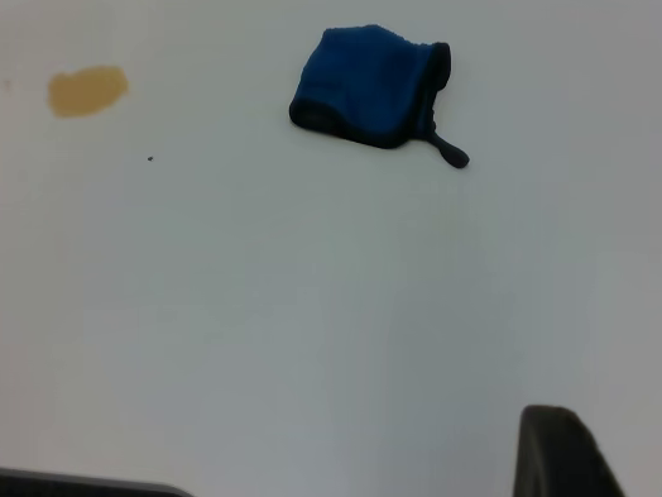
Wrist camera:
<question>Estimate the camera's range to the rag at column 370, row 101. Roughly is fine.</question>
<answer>24 in.</answer>
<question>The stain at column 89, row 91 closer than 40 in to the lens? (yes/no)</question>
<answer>Yes.</answer>
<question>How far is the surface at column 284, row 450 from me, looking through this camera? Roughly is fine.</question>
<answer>19 in.</answer>
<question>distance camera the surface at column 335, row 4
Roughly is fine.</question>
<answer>27 in.</answer>
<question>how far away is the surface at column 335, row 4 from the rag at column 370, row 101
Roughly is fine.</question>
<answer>5 in.</answer>
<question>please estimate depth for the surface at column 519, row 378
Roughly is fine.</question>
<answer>20 in.</answer>
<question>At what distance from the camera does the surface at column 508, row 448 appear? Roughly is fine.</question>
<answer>19 in.</answer>
